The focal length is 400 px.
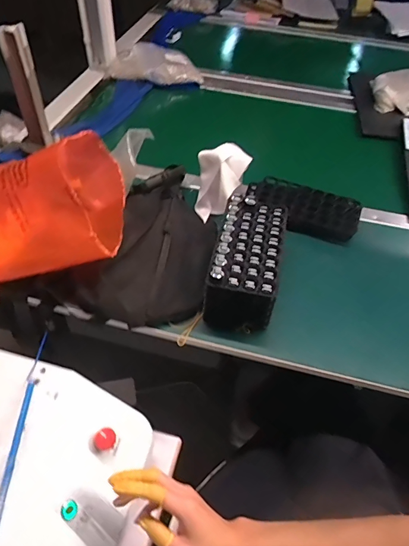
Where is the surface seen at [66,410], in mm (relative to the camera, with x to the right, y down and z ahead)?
(-187, 186, 537)

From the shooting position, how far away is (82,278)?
591 millimetres

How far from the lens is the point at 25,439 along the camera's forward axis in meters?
0.500

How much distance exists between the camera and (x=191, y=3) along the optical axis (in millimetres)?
1416

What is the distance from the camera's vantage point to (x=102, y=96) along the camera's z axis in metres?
1.094

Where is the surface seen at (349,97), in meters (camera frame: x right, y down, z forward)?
(0.399, -0.480, 1.091)

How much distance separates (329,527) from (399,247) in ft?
1.561

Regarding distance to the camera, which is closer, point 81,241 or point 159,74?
point 81,241

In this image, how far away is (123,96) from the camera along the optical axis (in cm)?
104.3

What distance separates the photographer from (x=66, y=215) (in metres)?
0.563

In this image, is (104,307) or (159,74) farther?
(159,74)

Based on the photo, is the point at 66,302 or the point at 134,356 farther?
the point at 134,356

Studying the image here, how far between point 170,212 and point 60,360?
2.470ft

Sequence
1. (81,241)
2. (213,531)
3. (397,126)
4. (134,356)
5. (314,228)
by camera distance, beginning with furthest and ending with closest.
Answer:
(134,356)
(397,126)
(314,228)
(81,241)
(213,531)

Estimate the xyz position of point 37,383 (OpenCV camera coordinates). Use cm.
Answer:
(-23.1, 15.2, 54.9)

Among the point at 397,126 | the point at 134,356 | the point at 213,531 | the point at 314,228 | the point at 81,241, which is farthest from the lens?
the point at 134,356

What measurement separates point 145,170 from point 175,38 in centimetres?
75.4

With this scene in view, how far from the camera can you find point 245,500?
0.736m

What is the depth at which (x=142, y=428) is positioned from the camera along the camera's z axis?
608 millimetres

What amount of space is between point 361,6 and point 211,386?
146.5 cm

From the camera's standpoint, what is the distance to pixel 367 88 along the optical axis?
106.8cm

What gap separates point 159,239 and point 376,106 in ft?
2.466

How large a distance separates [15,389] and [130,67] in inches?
35.06
